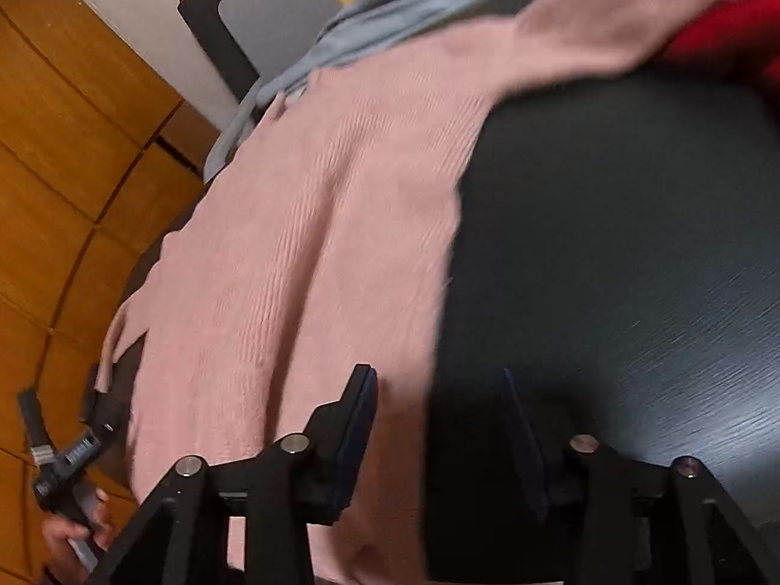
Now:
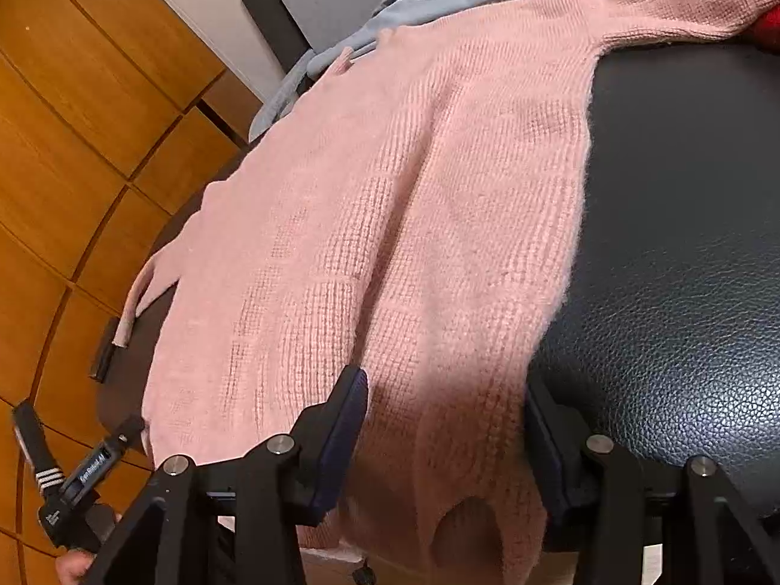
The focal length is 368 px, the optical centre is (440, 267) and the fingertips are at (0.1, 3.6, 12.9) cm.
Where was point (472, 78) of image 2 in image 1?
[371, 144]
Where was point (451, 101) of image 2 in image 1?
[350, 172]
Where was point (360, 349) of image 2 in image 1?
[276, 418]
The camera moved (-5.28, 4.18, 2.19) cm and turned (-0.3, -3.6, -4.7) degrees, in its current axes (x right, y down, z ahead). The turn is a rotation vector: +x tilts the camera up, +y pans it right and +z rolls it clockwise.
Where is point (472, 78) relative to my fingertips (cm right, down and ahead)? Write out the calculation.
Match in image 1: (371, 144)
Lens distortion: too large to triangulate
Estimated depth ≈ 25.6 cm
Right of the camera ≈ 2.5 cm
Down from the camera ≈ -14.5 cm
Offset = (right, down, depth) − fingertips = (2.5, -14.5, 25.6) − (0.1, 3.6, 12.9) = (2.4, -18.1, 12.7) cm
Between the fingers? no
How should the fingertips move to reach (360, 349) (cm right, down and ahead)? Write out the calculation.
Match in image 1: (276, 418)
Lens distortion: too large to triangulate
Estimated depth ≈ 17.4 cm
Right of the camera ≈ -3.9 cm
Down from the camera ≈ 4.0 cm
Offset = (right, down, depth) − fingertips = (-3.9, 4.0, 17.4) − (0.1, 3.6, 12.9) = (-4.0, 0.4, 4.5) cm
Between the fingers? no
